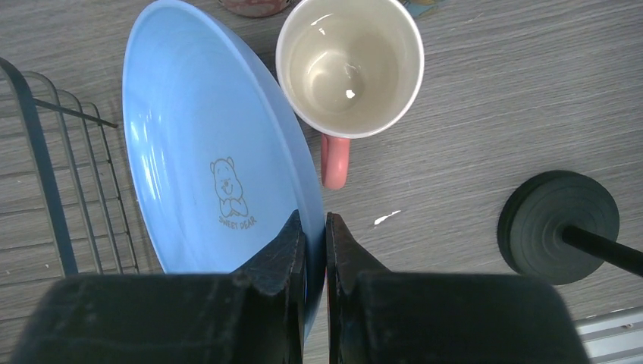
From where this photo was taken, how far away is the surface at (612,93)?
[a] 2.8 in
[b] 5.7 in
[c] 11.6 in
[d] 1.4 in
c
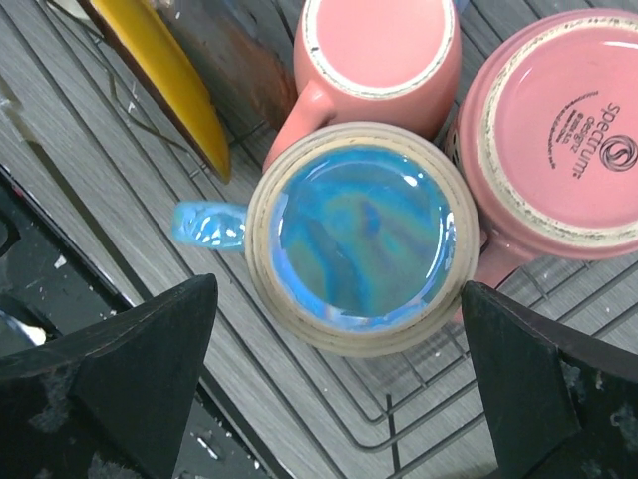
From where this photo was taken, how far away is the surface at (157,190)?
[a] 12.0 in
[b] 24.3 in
a
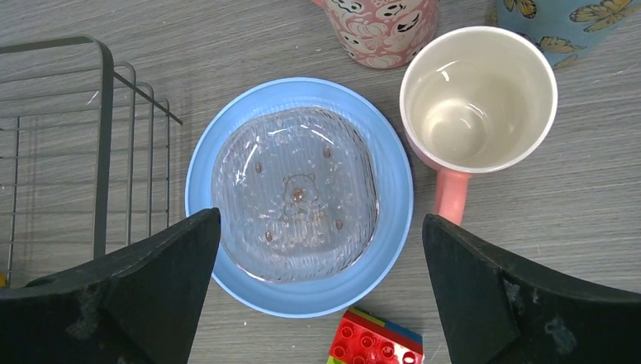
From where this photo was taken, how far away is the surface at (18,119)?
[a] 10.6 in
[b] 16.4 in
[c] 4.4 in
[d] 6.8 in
b
